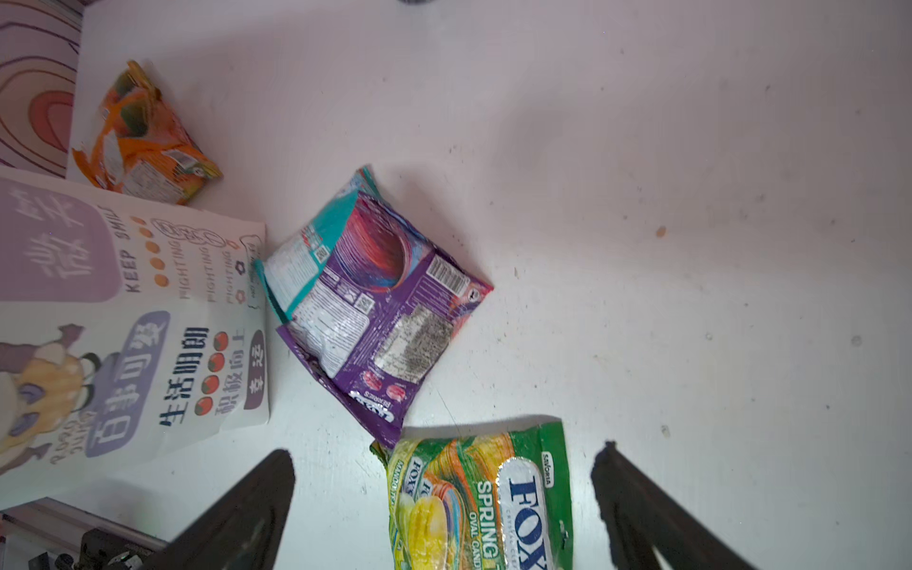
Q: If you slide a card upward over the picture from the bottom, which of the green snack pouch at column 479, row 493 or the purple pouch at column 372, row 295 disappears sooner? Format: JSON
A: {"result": "the green snack pouch"}
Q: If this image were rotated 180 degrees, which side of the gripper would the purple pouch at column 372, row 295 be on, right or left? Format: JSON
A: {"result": "right"}
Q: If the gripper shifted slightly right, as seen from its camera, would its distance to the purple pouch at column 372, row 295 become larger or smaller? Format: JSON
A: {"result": "larger"}
